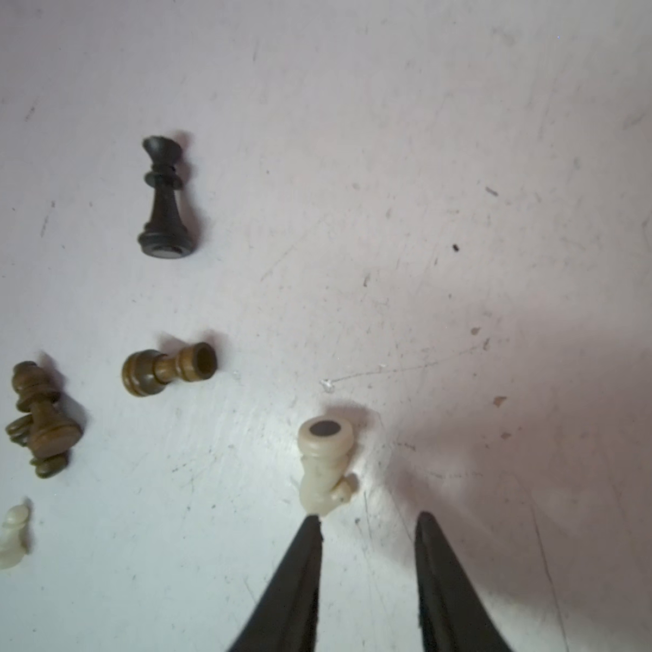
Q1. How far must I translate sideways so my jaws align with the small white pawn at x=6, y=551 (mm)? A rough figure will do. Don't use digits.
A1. one hundred seventy-three millimetres left

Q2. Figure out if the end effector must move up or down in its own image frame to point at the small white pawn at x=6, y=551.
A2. down

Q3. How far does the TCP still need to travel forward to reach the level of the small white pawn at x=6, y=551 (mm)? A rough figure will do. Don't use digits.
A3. forty-five millimetres

